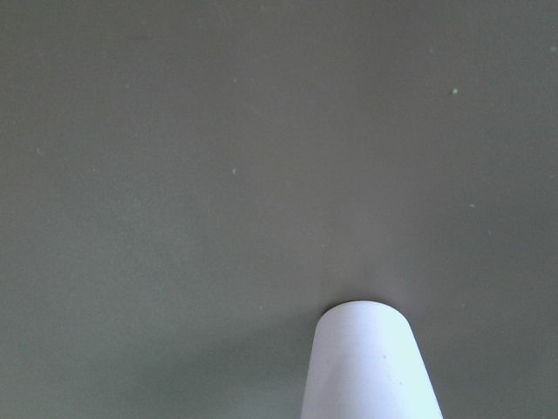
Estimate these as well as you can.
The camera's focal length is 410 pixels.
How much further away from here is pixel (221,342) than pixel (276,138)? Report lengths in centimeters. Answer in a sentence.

The range offset of pixel (221,342) beyond pixel (276,138) is 9.6 cm.

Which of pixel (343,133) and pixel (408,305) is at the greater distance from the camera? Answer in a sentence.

In terms of distance to the camera, between pixel (343,133) and pixel (408,305) the larger belongs to pixel (408,305).

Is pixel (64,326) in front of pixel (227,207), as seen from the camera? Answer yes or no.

no

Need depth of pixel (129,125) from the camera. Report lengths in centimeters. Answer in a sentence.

From the lens, pixel (129,125) is about 18.4 cm away.

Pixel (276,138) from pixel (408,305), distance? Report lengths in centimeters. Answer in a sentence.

From pixel (276,138) to pixel (408,305) it is 13.3 cm.

